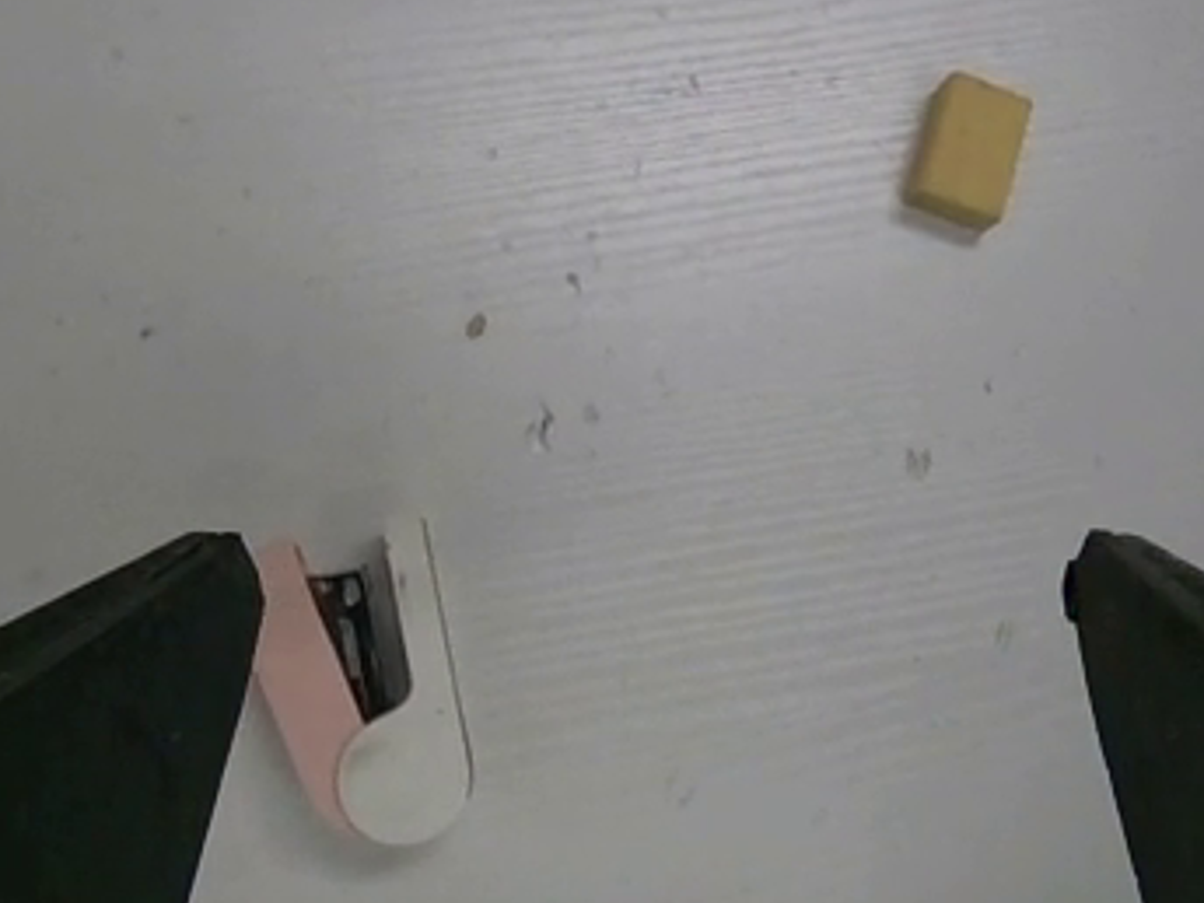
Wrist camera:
breadth of the tan eraser (mm): 26
measured depth of the tan eraser (mm): 329
the pinkish stapler camera depth (mm): 274
true length of the tan eraser (mm): 37
